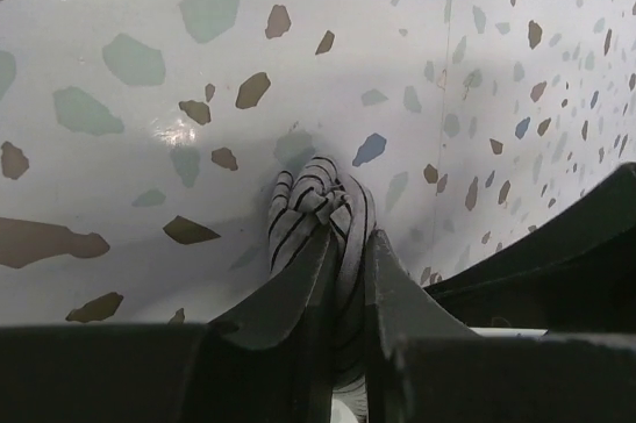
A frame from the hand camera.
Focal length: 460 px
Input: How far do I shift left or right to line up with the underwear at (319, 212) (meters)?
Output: Estimate: 0.010 metres to the left.
